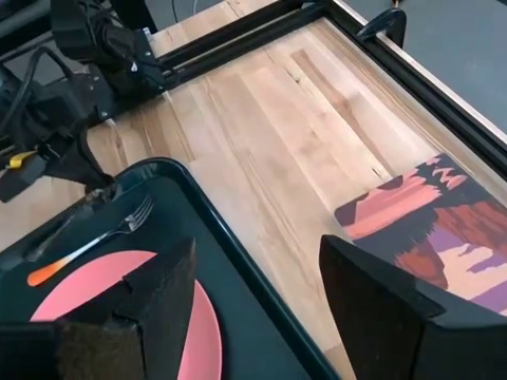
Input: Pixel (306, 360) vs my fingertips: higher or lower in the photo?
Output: lower
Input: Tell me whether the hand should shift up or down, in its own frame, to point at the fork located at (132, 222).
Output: down
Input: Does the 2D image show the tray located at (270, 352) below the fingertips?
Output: yes
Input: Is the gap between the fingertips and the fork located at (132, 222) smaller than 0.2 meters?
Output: no
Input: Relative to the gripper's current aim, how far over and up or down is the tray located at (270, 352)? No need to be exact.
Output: right 0.03 meters, down 0.22 meters
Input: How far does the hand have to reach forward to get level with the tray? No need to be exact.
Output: 0.17 meters
